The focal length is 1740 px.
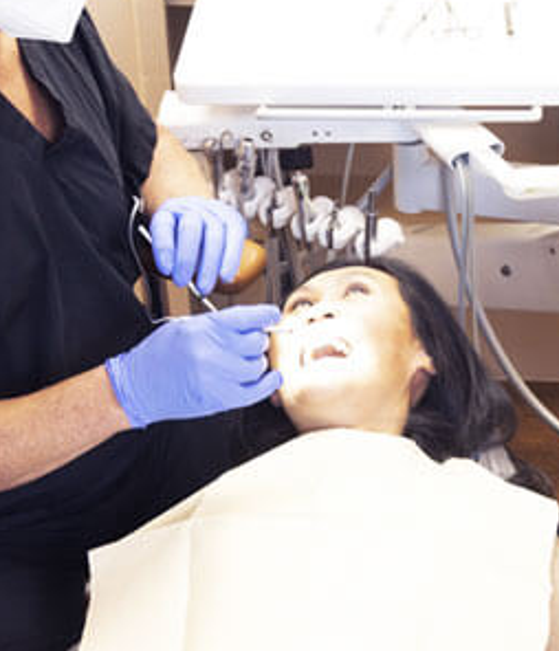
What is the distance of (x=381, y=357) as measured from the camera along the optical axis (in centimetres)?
151

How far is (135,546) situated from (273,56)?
0.57 meters

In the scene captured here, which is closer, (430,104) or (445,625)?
(445,625)

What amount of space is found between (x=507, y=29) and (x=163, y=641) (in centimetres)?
78

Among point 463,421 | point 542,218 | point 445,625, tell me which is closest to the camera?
point 445,625

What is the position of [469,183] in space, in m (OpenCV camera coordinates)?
(0.18, -0.13, 1.64)

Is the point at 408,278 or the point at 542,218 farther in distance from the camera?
the point at 542,218

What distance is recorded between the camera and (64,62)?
1595 mm

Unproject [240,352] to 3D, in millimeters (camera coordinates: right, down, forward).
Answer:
(-31, 22, 1413)

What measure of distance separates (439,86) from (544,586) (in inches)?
21.9

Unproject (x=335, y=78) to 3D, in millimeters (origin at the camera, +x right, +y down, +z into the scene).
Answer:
(54, -240, 1708)

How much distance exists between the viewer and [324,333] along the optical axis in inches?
59.3

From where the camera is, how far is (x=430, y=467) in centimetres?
144

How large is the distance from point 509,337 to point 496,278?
0.40 m

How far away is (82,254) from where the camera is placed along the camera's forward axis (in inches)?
60.5

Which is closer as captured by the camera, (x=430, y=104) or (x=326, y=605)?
(x=326, y=605)

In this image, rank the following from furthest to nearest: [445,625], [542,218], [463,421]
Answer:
[542,218], [463,421], [445,625]

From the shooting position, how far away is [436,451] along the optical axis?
1532mm

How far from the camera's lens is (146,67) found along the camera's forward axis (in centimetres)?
229

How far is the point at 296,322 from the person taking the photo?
152cm

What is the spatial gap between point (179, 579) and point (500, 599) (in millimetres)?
251

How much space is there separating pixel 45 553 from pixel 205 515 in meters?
0.22

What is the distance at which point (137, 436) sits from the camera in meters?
1.63
